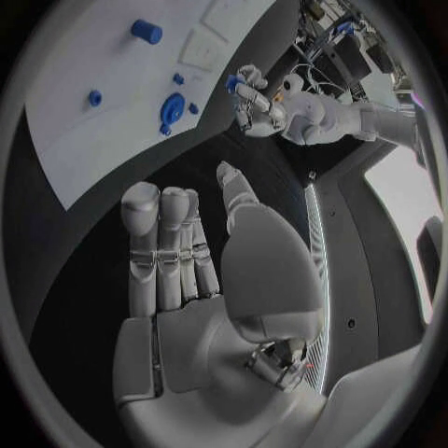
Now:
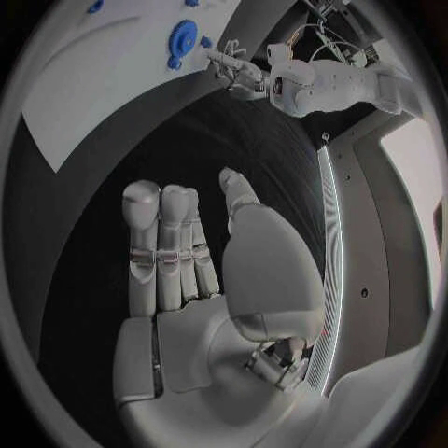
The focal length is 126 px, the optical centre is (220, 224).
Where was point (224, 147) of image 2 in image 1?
[212, 189]
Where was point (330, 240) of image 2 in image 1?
[316, 275]
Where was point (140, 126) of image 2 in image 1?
[135, 177]
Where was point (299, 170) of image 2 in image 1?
[284, 210]
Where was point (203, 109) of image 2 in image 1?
[195, 151]
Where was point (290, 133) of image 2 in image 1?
[278, 174]
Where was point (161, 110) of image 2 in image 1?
[154, 163]
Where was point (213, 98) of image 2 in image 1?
[206, 141]
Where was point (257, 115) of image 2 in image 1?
[246, 158]
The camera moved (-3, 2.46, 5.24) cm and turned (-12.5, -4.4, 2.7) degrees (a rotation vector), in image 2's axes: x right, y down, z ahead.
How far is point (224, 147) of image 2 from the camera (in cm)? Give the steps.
Same point in image 1: (212, 189)
Lens distortion: too large to triangulate
Depth ≈ 76.4 cm
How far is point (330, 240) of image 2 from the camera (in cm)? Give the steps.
Same point in image 1: (316, 275)
Lens distortion: too large to triangulate
Depth ≈ 120.8 cm
